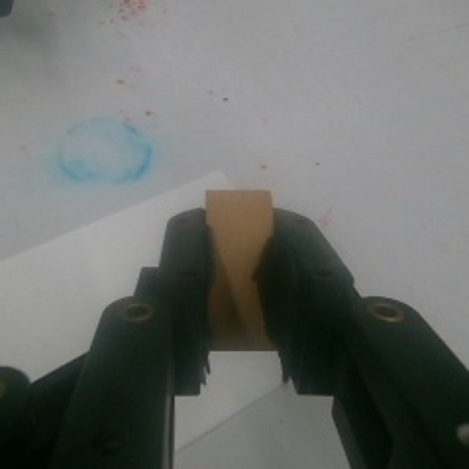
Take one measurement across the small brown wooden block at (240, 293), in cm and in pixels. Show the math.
Actual size: about 3.6 cm
Edge pixels: (240, 191), (240, 350)
Size in the image = 350 - 191 = 159 px
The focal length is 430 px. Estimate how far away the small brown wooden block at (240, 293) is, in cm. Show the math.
Distance = focal length * actual size / size in the image = 430 * 3.6 / 159 = 9.7 cm
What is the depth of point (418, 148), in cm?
25.6
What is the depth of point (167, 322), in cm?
6.9
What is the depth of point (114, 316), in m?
0.07
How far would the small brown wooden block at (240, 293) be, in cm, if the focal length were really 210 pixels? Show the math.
Distance = focal length * actual size / size in the image = 210 * 3.6 / 159 = 4.8 cm
